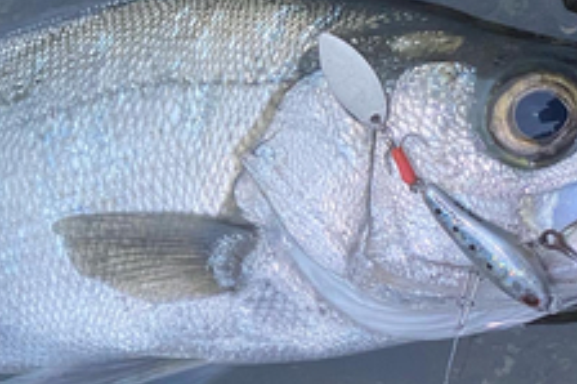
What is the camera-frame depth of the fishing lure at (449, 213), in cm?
35.8
